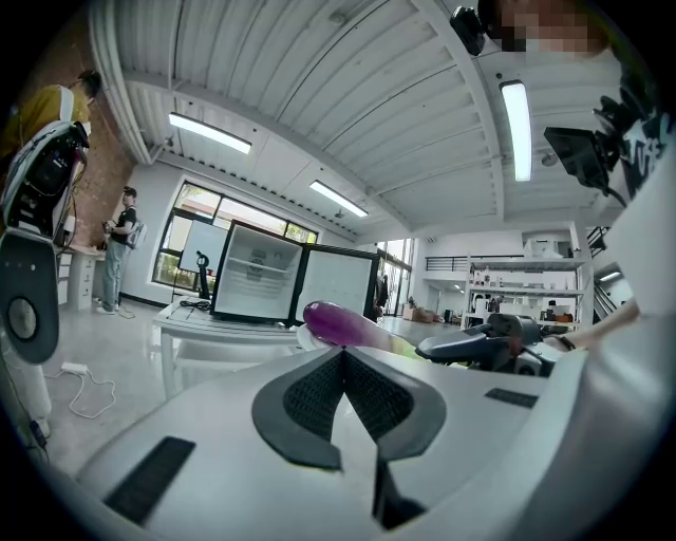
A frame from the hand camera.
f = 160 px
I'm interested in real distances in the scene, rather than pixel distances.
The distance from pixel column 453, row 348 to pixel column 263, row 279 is 3.4 feet.
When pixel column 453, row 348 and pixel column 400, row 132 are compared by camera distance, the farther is pixel column 400, row 132.
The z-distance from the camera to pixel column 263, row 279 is 3.2 feet.
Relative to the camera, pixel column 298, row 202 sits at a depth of 11.8 feet.
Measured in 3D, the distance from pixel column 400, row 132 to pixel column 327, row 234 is 10.3 feet.
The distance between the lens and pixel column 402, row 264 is 15.4 feet.
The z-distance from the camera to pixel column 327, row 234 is 14.3 feet.
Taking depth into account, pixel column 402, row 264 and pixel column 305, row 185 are 11.5 feet apart.
